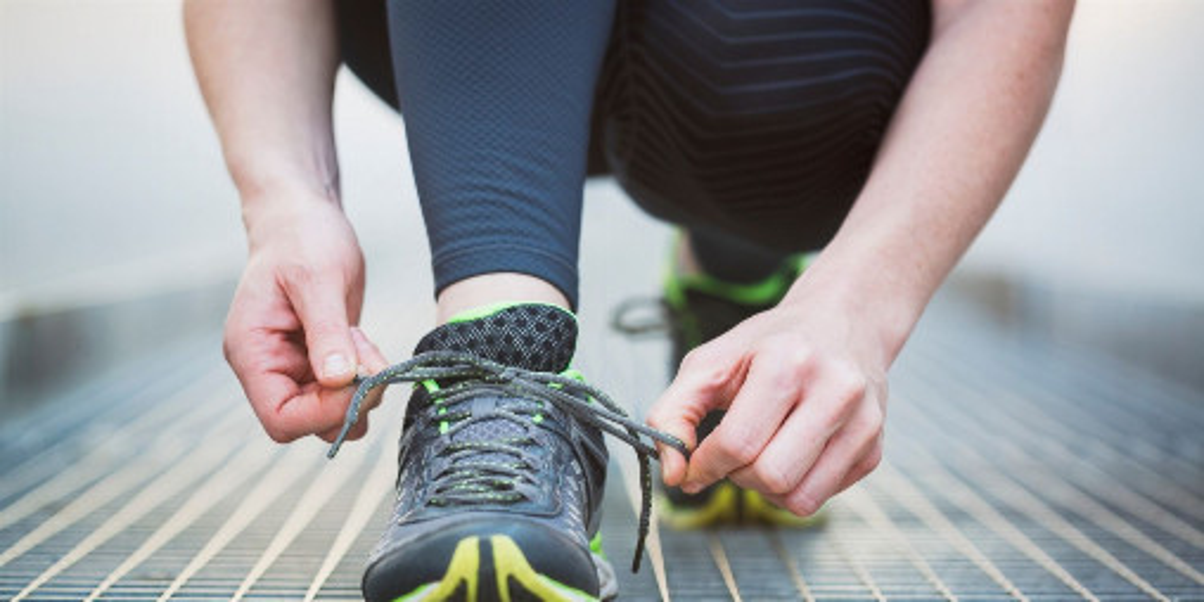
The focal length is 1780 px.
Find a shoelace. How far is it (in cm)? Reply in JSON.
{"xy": [536, 389], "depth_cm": 66.0}
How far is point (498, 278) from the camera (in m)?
0.676
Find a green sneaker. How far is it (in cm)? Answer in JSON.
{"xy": [688, 332], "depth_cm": 107.6}
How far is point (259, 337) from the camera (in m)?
0.657
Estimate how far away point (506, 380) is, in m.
0.662
